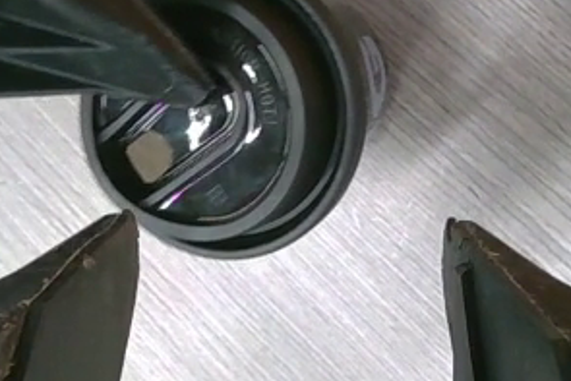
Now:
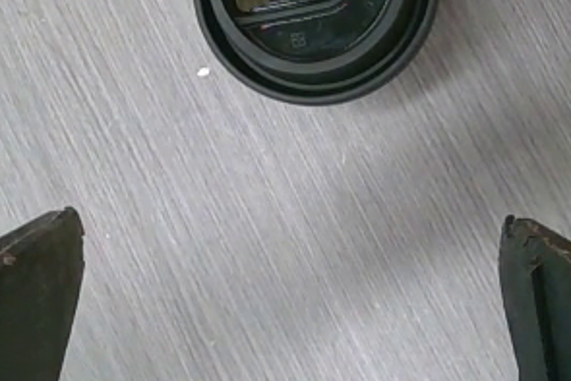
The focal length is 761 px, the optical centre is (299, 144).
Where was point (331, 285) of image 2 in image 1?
[398, 365]
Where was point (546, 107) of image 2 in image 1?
[561, 80]
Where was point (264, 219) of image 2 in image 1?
[301, 315]
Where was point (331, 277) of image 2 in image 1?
[395, 356]
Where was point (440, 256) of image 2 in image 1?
hidden
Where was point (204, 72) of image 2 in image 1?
hidden
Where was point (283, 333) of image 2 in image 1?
out of view
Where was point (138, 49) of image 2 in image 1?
hidden
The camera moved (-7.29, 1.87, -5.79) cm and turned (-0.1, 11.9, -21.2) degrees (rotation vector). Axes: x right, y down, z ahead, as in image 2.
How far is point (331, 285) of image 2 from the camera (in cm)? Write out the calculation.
Match in image 1: (398, 365)
Lens distortion: small
Corrected for the turn = (398, 365) rotated by (0.1, -11.9, 21.2) degrees = (156, 357)
Disparity in x = 156 - 331 = -175 px
Pixels from centre = 156 - 299 = -143 px
Depth = (focal length * move right - pixels from centre * move ahead) / disparity = (761 * (-7.29) - (-143) * (-5.79)) / (-175) = (-5547.69 - 827.97) / (-175) = -6375.66 / (-175) = 36.4 cm
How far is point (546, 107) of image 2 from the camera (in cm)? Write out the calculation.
Match in image 1: (561, 80)
Lens distortion: small
Corrected for the turn = (561, 80) rotated by (0.1, -11.9, 21.2) degrees = (402, 148)
Disparity in x = 402 - 546 = -144 px
Pixels from centre = 402 - 299 = 103 px
Depth = (focal length * move right - pixels from centre * move ahead) / disparity = (761 * (-7.29) - 103 * (-5.79)) / (-144) = (-5547.69 - (-596.37)) / (-144) = -4951.32 / (-144) = 34.4 cm
